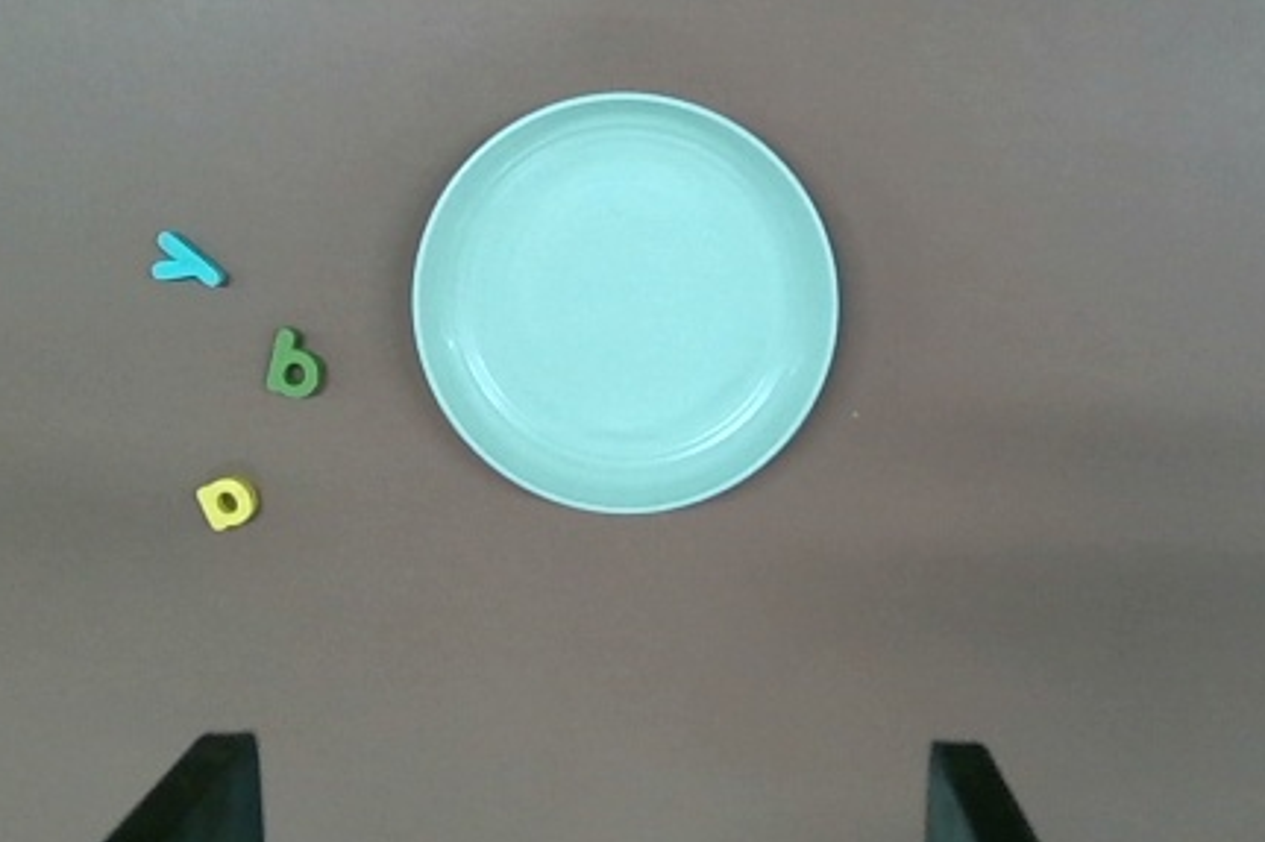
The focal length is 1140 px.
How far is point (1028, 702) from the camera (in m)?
0.594
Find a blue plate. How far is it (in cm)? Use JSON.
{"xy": [623, 288], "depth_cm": 55.1}
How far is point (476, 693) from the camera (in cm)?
59.7
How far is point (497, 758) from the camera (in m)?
0.604
